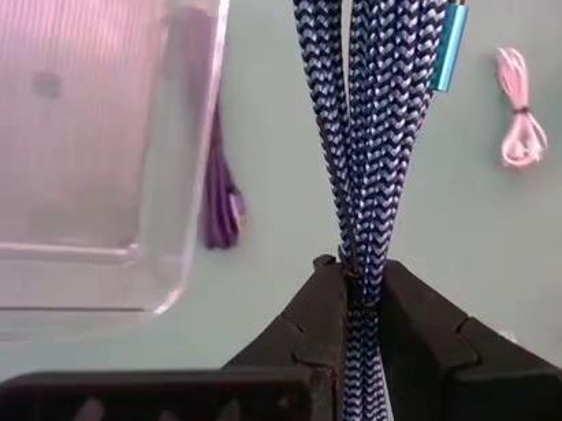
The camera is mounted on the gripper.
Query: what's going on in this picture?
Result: a dark gripper is holding a braided, patterned cable above a pale table, with a clear plastic bin and a couple of bundled cables behind it.
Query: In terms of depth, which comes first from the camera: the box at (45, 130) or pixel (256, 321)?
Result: the box at (45, 130)
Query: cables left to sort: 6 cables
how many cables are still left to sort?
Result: there are 6 cables left to sort.
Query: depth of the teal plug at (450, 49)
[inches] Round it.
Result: 3 in
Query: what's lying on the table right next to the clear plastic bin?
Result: a bundled purple cable is lying next to the bin.
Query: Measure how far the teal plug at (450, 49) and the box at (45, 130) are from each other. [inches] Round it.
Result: 11 in
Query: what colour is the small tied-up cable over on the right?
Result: it's pink.
